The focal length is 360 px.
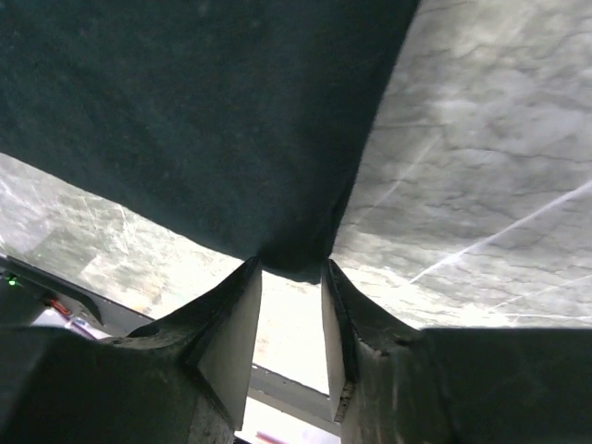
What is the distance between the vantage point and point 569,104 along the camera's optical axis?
93mm

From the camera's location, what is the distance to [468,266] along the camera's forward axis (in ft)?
0.488

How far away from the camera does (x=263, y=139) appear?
135mm

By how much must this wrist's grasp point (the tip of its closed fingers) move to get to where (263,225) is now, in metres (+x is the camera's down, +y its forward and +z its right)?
(-0.016, 0.020, -0.013)

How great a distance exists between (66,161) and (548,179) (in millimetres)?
220

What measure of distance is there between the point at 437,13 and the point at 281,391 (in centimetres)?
38.0

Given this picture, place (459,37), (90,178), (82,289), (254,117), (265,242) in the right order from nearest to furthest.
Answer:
1. (459,37)
2. (254,117)
3. (265,242)
4. (90,178)
5. (82,289)

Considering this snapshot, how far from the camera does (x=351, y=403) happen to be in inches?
2.43

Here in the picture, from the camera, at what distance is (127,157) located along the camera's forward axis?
17.2cm

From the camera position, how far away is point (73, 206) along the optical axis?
9.99 inches

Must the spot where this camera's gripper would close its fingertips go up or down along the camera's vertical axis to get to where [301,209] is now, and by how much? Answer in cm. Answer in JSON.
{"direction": "up", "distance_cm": 2.3}

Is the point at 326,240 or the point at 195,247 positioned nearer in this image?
the point at 326,240

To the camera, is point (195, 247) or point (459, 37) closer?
point (459, 37)

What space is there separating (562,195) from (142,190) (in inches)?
7.03

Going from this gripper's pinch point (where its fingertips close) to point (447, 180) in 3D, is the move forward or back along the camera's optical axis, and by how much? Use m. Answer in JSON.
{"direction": "back", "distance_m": 0.026}

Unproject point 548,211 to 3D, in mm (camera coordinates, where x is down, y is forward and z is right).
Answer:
(-3, 117, 80)

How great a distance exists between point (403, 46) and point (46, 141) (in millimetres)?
183

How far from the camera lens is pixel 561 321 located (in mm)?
151

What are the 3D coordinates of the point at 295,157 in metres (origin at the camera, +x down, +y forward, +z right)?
(-0.023, 0.136, -0.003)

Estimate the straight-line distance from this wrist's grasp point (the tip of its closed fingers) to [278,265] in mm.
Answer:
36

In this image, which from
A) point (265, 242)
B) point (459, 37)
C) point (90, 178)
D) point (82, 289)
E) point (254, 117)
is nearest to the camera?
point (459, 37)

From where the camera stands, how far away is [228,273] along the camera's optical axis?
0.236 meters

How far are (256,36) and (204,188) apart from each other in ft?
0.260

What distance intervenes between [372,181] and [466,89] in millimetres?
47

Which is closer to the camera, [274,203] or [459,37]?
[459,37]

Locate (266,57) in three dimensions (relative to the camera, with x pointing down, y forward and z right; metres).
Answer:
(-0.050, 0.111, -0.011)

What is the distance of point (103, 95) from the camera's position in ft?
0.491
